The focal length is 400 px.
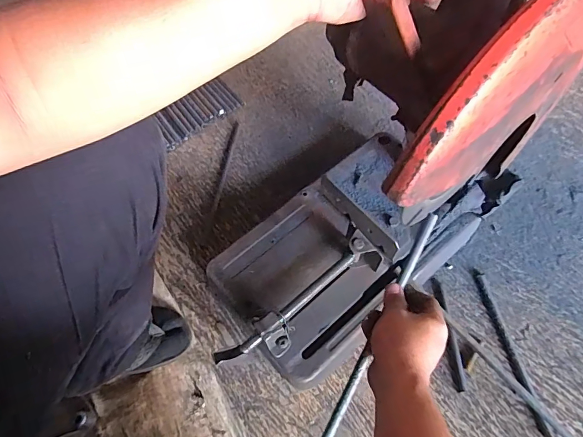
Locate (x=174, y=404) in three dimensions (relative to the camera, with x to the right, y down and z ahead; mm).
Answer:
(-183, 290, 627)

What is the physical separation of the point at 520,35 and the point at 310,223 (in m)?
0.461

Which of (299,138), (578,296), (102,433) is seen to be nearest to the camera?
(102,433)

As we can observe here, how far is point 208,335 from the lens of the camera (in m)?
0.686

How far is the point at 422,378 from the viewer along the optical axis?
1.127ft

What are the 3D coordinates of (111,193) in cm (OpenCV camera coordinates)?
(-16.3, -2.2, 36.3)

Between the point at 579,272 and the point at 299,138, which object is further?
the point at 299,138

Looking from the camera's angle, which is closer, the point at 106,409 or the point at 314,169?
the point at 106,409

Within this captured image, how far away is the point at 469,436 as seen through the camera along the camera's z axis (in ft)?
1.982

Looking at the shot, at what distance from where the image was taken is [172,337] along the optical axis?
0.649 m

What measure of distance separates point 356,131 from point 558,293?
0.486 metres

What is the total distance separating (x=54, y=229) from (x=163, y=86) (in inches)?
6.12

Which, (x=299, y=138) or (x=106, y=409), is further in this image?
(x=299, y=138)

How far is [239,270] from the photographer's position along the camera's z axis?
667 mm

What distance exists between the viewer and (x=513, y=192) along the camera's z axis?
798mm

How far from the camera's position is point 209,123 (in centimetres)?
88.3

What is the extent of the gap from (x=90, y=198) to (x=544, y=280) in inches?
28.74

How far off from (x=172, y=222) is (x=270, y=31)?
57.1cm

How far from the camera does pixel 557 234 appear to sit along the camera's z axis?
751 millimetres

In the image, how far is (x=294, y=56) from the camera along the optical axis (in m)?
0.970

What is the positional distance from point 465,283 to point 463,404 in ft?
0.654

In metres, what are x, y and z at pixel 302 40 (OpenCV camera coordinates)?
(0.026, -0.439, 0.994)

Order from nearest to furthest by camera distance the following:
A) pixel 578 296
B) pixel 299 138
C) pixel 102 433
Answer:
pixel 102 433, pixel 578 296, pixel 299 138
